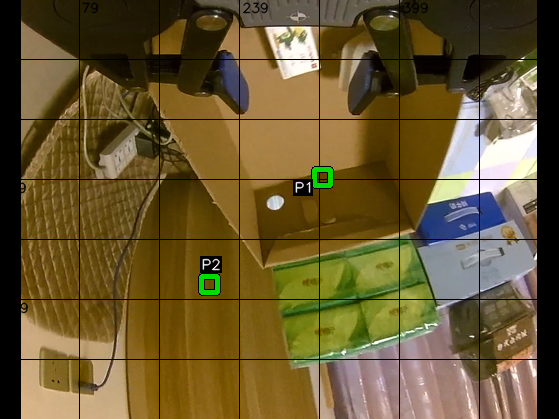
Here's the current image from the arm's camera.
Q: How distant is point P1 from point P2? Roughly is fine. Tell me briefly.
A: Estimated: 49 cm.
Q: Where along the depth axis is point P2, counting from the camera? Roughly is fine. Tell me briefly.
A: Roughly 77 cm from the viewpoint.
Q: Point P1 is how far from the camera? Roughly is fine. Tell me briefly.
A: It's 44 cm away.
